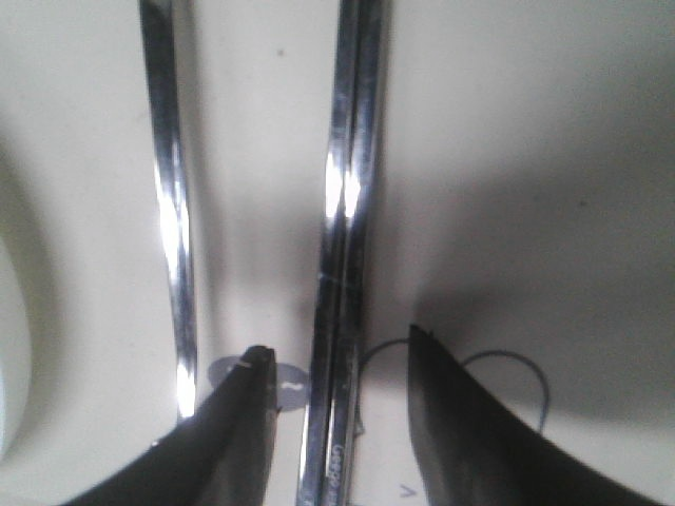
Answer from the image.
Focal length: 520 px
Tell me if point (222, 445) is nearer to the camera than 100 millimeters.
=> Yep.
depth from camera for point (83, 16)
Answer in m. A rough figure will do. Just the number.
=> 0.12
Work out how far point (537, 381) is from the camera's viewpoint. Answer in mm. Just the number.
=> 124
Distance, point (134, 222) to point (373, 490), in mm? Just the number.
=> 99
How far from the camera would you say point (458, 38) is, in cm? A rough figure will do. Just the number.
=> 10
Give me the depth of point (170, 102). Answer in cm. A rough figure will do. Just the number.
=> 12
